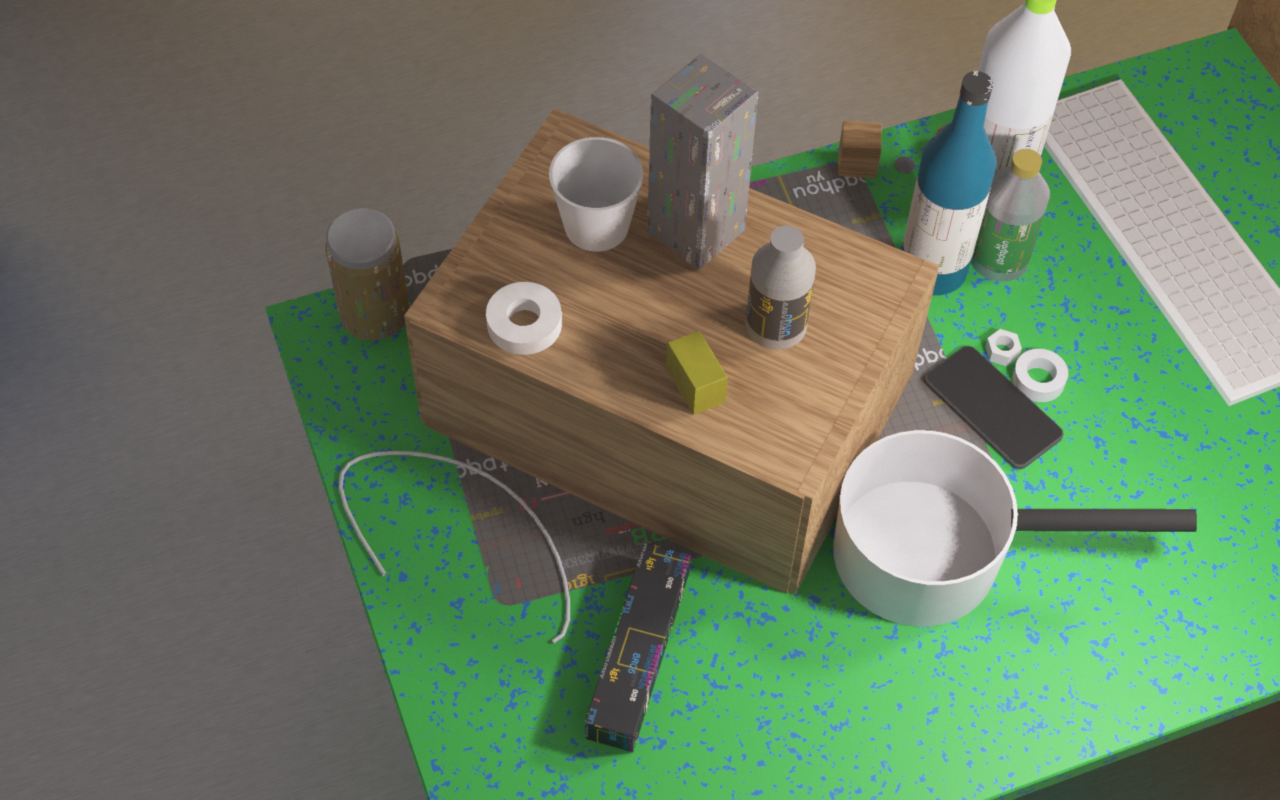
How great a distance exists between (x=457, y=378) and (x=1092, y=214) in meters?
0.77

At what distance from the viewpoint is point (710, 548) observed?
187.1 cm

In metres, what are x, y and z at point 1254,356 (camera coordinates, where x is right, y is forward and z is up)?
(0.654, 2.009, 0.046)

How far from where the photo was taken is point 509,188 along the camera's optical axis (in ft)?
6.22

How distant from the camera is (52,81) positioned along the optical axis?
10.276 ft

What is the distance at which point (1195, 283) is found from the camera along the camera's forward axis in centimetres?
206.3

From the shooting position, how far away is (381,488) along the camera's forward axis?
75.87 inches

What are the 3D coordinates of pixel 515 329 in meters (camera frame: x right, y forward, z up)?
(-0.117, 1.780, 0.066)

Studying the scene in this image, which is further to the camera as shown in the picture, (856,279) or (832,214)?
(832,214)

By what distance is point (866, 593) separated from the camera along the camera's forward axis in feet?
6.03

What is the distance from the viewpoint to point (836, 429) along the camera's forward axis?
5.731ft

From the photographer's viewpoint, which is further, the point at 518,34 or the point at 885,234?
the point at 518,34

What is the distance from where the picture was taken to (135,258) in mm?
2938

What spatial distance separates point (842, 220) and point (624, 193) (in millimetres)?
358

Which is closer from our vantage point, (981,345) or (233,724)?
(981,345)

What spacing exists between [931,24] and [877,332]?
1558 millimetres

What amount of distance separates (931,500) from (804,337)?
0.25 m
